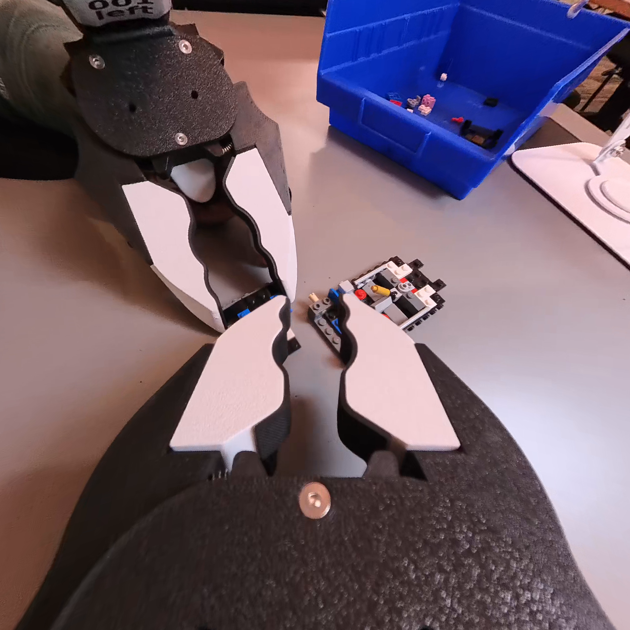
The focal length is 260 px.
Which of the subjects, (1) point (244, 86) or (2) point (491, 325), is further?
(2) point (491, 325)

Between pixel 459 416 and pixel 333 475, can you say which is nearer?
pixel 459 416

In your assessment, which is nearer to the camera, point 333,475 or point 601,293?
point 333,475

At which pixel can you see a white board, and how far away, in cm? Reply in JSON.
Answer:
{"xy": [562, 180], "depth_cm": 30.5}

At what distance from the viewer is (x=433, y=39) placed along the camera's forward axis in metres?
0.38

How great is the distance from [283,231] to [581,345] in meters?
0.23

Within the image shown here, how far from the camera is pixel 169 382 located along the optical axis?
0.08 metres

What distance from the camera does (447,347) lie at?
186 millimetres

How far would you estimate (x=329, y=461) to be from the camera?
145mm

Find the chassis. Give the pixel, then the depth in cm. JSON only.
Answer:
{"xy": [392, 296], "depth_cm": 19.2}

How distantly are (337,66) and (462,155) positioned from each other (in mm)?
174

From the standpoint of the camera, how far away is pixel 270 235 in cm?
16.0

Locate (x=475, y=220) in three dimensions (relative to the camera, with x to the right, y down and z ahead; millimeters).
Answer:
(159, -93, 261)

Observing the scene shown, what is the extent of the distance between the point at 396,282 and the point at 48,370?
0.23m

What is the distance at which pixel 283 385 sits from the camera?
0.08 m

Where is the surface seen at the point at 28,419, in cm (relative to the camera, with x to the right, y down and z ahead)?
(-15.2, 5.5, 14.0)

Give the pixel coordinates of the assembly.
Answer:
[243,310]

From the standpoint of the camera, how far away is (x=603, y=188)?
0.29m

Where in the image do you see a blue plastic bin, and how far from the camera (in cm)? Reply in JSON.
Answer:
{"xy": [409, 136], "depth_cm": 25.5}

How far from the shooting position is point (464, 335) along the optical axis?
0.635 feet

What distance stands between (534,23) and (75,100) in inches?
20.58
